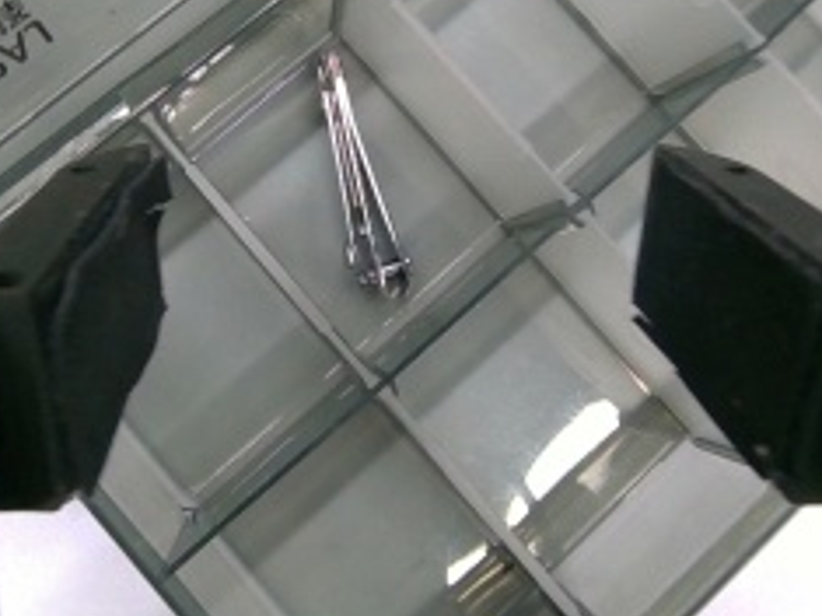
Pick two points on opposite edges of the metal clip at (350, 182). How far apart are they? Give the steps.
Real size ≈ 5.1 cm
Edges: (318, 86), (389, 295)
Size in the image = √((389 - 318)² + (295 - 86)²) = 221 px
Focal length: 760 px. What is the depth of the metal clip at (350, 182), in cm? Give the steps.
Distance from the camera = focal length · real size / size in the image = 760 · 5.1 / 221 = 17.5 cm
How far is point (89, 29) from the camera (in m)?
0.158
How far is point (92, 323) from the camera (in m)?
0.083
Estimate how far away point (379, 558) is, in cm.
16.4
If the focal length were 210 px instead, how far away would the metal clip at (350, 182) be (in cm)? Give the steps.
Distance from the camera = focal length · real size / size in the image = 210 · 5.1 / 221 = 4.8 cm
